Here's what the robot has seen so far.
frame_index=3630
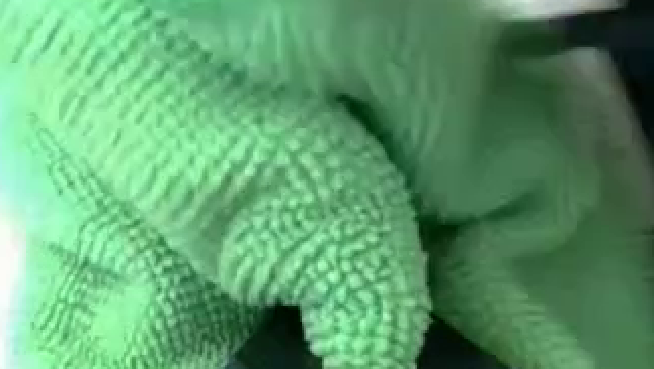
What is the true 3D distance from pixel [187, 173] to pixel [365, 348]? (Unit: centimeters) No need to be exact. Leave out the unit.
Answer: 3
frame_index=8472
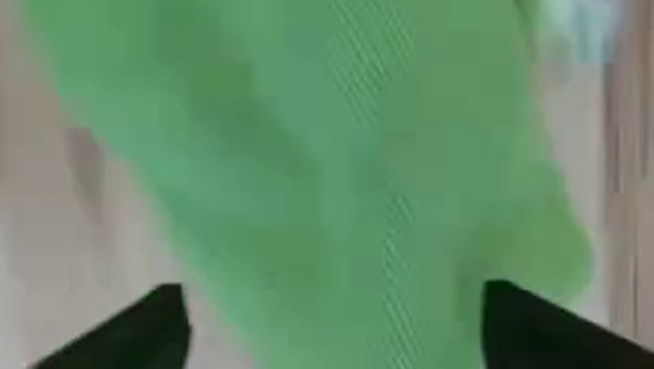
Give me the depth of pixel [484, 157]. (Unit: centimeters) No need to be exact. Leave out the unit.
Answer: 13
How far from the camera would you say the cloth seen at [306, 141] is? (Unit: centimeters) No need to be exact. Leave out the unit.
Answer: 13
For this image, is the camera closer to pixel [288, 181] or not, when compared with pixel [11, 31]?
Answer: yes
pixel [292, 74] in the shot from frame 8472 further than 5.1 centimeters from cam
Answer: yes
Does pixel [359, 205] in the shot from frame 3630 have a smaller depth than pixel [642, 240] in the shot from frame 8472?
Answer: yes
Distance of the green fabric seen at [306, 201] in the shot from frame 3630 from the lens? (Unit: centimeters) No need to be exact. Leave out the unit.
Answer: 9
